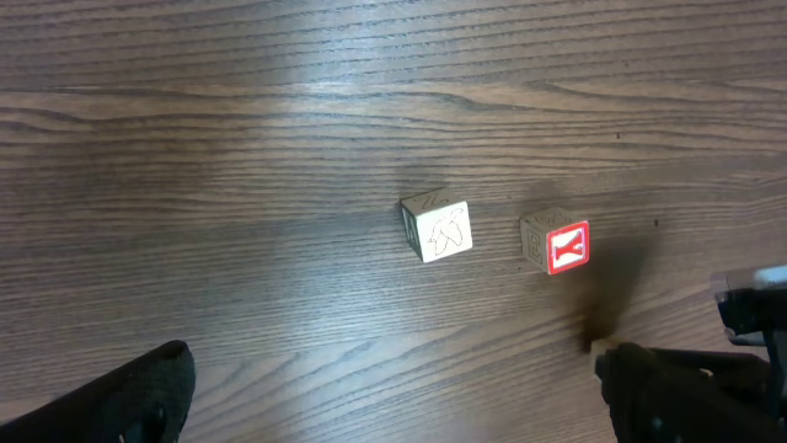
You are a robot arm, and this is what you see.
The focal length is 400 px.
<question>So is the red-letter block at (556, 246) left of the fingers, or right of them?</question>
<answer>Right.</answer>
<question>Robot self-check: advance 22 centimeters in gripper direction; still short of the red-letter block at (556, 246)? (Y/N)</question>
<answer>N.</answer>
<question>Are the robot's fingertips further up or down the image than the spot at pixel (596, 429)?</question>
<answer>Up.</answer>
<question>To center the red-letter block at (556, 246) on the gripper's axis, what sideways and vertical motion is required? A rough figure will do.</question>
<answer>Right 10 centimeters, then down 5 centimeters.</answer>
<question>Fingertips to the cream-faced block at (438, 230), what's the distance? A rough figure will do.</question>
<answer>13 centimeters.</answer>
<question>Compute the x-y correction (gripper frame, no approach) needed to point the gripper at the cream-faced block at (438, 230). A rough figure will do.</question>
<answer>Right 2 centimeters, then down 3 centimeters.</answer>
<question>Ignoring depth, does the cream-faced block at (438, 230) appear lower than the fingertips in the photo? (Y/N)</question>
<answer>N.</answer>
